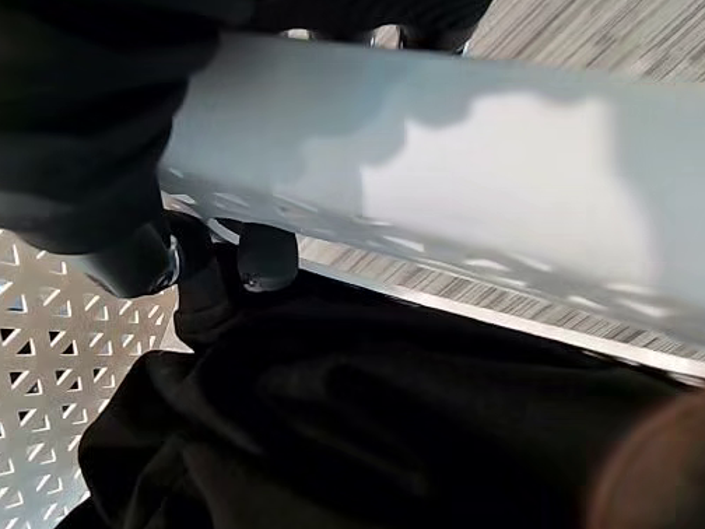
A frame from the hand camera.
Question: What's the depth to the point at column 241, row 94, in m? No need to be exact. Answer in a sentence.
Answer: The distance between the lens and the point at column 241, row 94 is 0.07 meters.

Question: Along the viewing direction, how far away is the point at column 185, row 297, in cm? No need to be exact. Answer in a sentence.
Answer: The distance between the lens and the point at column 185, row 297 is 12 centimeters.

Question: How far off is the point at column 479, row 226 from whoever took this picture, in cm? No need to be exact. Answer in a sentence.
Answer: Looking through the camera, the point at column 479, row 226 is about 7 centimeters away.

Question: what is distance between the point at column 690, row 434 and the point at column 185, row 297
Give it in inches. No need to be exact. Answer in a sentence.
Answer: A straight line from the point at column 690, row 434 to the point at column 185, row 297 would be 7 inches long.

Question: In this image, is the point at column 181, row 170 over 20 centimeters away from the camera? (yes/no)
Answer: No

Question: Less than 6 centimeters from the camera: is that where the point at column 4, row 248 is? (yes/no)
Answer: No

